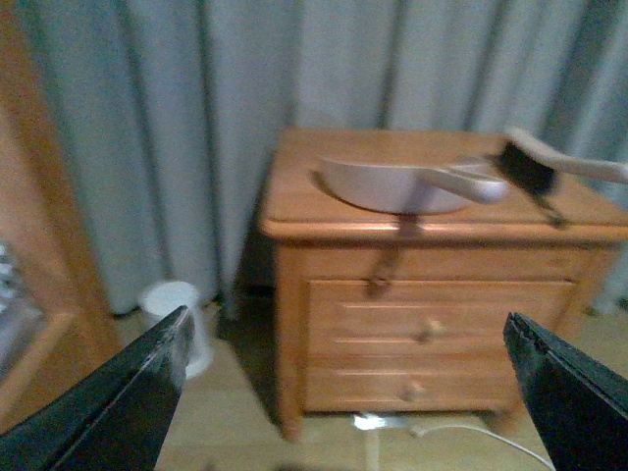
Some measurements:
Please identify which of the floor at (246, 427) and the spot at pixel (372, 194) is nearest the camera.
the spot at pixel (372, 194)

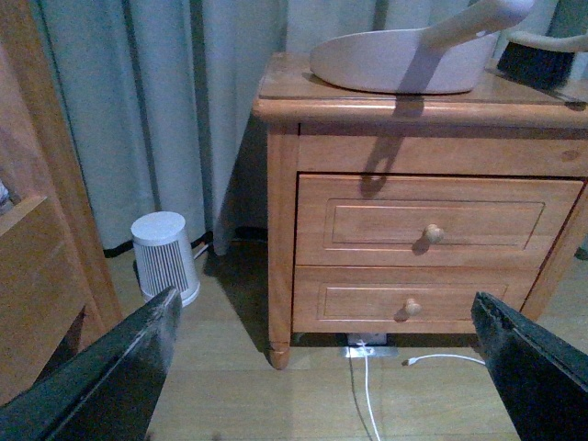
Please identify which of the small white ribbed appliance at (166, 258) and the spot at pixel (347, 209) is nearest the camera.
the spot at pixel (347, 209)

